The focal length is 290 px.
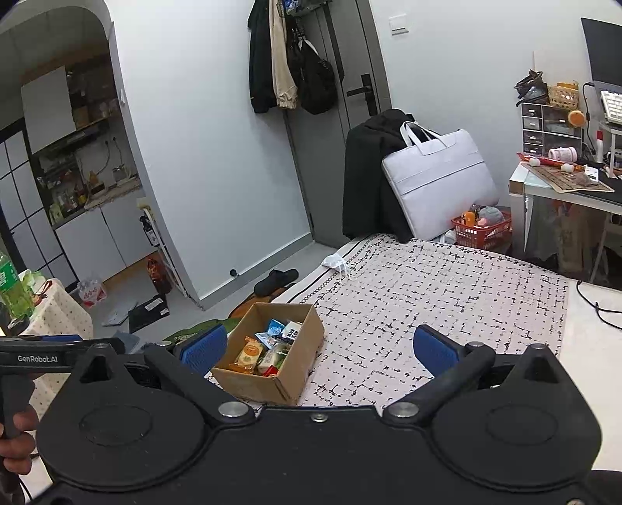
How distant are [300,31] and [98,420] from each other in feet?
5.760

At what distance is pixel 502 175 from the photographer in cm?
95.6

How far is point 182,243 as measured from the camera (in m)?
1.478

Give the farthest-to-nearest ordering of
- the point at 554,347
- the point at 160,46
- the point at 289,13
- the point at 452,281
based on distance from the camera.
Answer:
the point at 289,13 > the point at 160,46 > the point at 452,281 > the point at 554,347

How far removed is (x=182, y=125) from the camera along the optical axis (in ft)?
4.281

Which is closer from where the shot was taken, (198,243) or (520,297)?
(520,297)

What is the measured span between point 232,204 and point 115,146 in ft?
6.385

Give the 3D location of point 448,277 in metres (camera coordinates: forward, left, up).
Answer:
(0.687, -0.328, -0.055)

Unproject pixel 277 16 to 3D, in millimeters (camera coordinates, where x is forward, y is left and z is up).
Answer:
(1176, 224, 1308)

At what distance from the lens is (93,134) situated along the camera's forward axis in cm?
209.5

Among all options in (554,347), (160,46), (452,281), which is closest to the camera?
(554,347)

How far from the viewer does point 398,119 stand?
3.162ft

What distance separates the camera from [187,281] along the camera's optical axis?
1596 mm

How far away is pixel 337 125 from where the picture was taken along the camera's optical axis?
1.471m

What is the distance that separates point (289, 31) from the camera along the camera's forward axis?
1242 mm

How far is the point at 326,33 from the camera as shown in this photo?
1185 mm

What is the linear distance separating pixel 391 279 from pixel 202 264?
1.203 meters

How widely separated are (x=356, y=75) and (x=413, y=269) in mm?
1032

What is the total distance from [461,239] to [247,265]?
1327mm

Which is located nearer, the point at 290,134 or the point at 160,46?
the point at 160,46

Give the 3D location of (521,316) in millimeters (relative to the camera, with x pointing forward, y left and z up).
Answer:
(499, -432, -128)

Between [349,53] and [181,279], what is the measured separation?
160.9 centimetres

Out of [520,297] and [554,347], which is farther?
[520,297]
